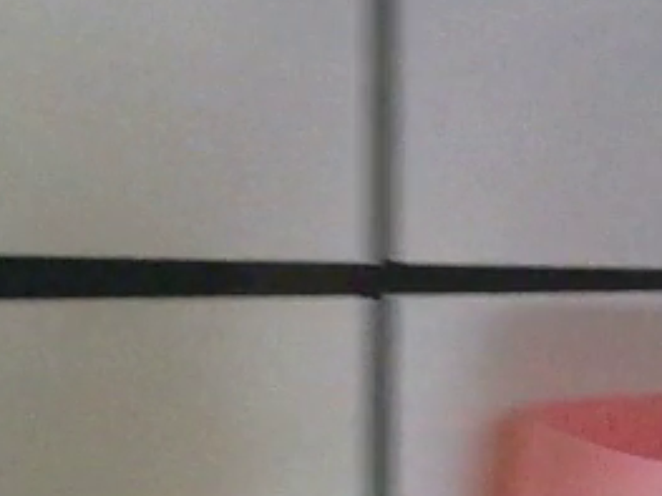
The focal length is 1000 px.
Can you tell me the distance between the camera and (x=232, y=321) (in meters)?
0.10

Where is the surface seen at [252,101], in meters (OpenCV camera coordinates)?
(-0.008, -0.016, 0.107)

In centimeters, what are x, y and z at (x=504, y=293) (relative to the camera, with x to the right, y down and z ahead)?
(2.4, 0.6, 13.5)

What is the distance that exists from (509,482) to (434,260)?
1.32 inches

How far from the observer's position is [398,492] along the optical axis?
0.12 metres

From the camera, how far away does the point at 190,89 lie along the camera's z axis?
0.10 m

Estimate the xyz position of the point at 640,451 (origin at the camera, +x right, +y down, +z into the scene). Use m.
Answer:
(0.050, 0.033, 0.157)

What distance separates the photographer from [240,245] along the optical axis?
106 mm

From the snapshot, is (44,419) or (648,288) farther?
(648,288)

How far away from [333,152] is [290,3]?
0.057 feet

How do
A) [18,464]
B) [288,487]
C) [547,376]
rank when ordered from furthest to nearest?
[547,376] → [288,487] → [18,464]

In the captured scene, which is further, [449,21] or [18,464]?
[449,21]

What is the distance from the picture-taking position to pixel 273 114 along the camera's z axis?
0.11 meters

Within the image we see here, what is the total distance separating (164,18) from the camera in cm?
10.0

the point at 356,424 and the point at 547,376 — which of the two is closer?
the point at 356,424

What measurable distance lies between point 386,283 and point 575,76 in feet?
0.16

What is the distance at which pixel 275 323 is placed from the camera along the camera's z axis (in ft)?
0.36

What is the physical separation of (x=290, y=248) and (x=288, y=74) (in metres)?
0.02

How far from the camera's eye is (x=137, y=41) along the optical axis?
9.8 cm

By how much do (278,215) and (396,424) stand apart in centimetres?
3.1

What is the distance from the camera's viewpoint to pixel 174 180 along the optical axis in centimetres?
10.0

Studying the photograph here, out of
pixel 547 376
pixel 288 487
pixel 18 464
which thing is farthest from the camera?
pixel 547 376
